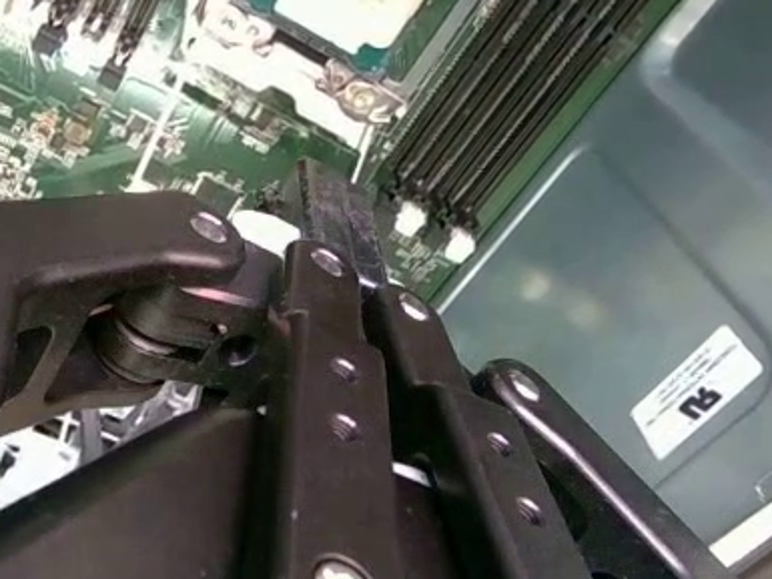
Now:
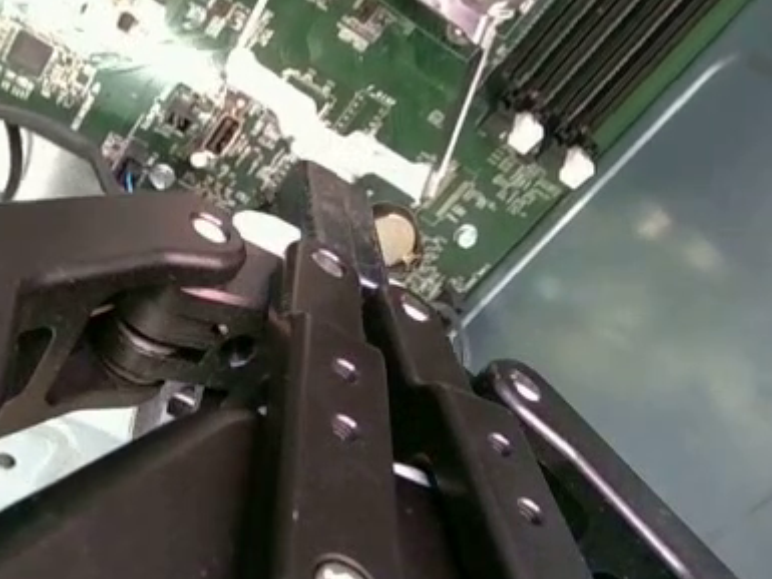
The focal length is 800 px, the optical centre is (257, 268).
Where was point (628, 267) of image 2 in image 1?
[503, 334]
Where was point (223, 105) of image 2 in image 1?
hidden
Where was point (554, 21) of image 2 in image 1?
[428, 122]
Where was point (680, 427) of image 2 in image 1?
hidden
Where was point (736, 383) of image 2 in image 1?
hidden
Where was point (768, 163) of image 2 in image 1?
[604, 248]
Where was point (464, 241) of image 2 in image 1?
hidden
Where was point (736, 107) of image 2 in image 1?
[587, 192]
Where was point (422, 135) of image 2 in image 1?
hidden
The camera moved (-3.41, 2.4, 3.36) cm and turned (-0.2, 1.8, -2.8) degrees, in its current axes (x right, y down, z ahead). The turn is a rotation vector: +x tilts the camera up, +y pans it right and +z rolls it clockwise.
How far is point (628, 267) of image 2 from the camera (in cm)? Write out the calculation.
Same point in image 1: (503, 334)
Lens distortion: small
With the camera's turn undone = (503, 334) rotated by (0.2, -1.8, 2.8) degrees = (472, 342)
Parallax in x = 472 - 628 = -156 px
Pixels from centre = 472 - 257 = 215 px
Depth = (focal length * move right - pixels from centre * move ahead) / parallax = (800 * (-3.41) - 215 * 3.36) / (-156) = (-2728 - 722.4) / (-156) = -3450.4 / (-156) = 22.1 cm
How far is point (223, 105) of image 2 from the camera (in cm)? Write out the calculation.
Same point in image 1: hidden, so can't triangulate
Depth by eye ~ 23.9 cm
